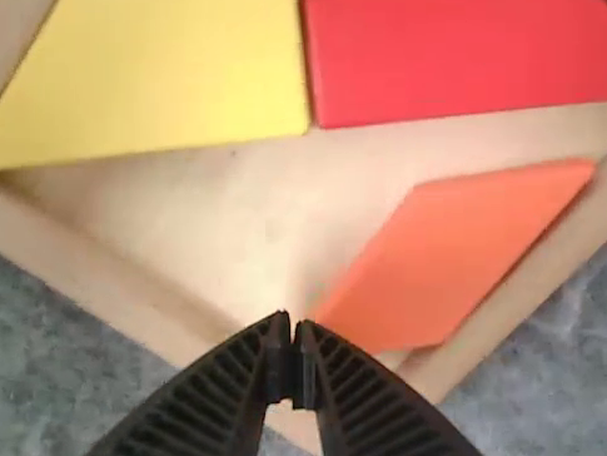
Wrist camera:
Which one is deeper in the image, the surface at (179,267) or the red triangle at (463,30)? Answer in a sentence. It's the surface at (179,267).
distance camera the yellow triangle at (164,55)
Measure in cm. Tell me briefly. About 10.7 cm.
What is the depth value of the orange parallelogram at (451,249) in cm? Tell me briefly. Close to 11.8 cm.
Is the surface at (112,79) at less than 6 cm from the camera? No.
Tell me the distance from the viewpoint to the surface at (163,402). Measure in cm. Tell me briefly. Roughly 9.5 cm.
